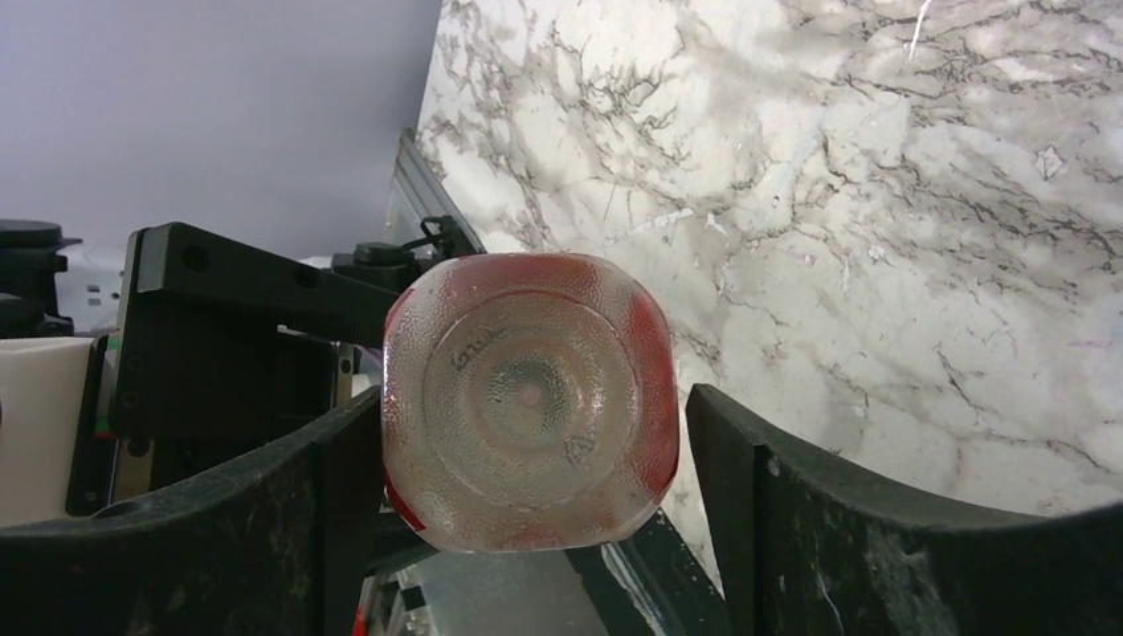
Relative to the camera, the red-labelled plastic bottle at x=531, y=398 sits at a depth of 123 mm.
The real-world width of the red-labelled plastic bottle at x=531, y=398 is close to 63 mm.
